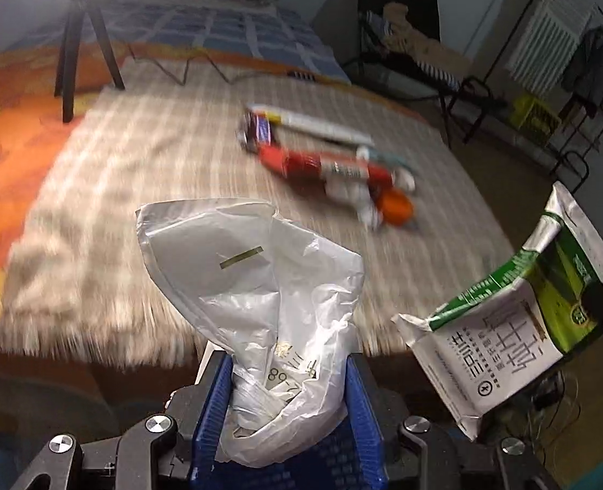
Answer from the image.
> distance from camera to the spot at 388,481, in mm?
59 mm.
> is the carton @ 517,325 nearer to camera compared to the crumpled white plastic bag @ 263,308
No.
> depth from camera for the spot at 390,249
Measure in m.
0.360 m.
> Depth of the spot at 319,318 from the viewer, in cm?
12.8 cm.
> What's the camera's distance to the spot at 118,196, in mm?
279 mm.
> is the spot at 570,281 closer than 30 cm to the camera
Yes.
